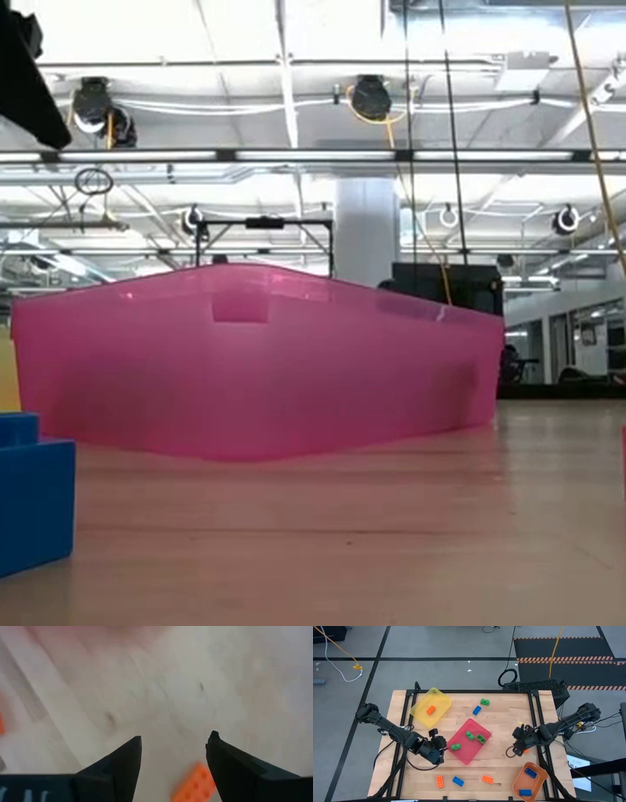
Does the orange block at (195, 783) lie left or right of the jaws?
right

What is the forward (approach-axis) distance from the jaw tips to the orange block at (195, 783)? (Unit: millimeters)
58 millimetres

